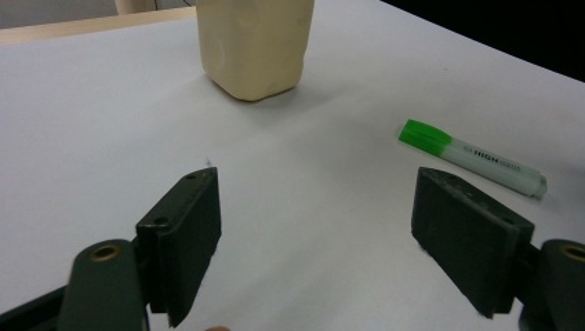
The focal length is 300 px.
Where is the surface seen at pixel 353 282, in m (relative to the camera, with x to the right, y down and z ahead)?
(0.036, 0.068, 0.176)

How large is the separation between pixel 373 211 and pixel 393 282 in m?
0.052

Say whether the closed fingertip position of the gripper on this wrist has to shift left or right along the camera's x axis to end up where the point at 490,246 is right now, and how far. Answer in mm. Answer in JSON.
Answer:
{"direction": "right", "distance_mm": 38}

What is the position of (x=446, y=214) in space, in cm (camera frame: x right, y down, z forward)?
(4.5, 1.4, 8.6)

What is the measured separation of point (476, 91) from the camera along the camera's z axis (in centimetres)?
37.5

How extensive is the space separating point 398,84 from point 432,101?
4.5 centimetres

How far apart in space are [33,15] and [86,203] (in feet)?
7.572

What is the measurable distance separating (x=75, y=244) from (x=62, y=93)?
0.166 metres

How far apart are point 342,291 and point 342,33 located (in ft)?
1.300

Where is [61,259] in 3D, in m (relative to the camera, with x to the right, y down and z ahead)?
(-0.126, 0.052, 0.162)

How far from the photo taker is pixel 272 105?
294 millimetres

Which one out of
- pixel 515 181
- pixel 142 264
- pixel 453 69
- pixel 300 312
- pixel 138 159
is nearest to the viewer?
pixel 142 264

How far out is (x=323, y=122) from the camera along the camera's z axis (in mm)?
286

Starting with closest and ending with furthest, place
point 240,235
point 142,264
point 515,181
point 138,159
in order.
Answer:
point 142,264 → point 240,235 → point 138,159 → point 515,181

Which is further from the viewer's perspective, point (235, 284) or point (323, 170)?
point (323, 170)

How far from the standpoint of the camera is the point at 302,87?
32.6 centimetres

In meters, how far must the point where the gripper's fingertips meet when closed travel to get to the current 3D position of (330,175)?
0.124

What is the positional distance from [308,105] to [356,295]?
0.190 meters

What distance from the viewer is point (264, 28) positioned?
23.4 cm

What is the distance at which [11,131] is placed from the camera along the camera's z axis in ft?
0.736

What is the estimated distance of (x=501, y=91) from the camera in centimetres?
38.3

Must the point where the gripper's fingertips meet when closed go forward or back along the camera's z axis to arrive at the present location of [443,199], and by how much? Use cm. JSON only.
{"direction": "back", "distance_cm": 2.6}

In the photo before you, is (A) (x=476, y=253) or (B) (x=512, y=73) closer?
(A) (x=476, y=253)

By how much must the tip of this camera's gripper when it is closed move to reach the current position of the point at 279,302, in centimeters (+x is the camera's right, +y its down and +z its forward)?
(-1.7, 6.7, 4.9)

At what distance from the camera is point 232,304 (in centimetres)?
15.8

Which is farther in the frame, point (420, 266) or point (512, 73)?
point (512, 73)

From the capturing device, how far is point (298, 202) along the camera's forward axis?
213mm
